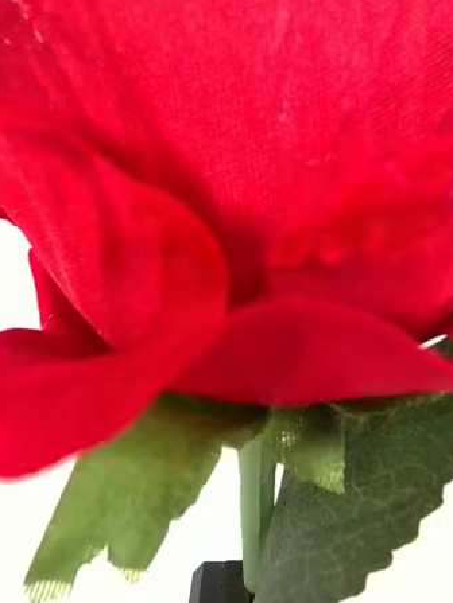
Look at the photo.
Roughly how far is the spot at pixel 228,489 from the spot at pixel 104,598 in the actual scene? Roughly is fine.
4 cm
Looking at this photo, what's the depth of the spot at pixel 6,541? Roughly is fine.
13 cm
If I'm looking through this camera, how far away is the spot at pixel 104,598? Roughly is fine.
13 cm
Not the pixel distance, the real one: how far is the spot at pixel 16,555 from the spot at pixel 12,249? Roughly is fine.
8 cm
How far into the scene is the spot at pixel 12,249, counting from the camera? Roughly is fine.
13 cm
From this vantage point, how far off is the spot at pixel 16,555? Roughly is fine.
13 cm
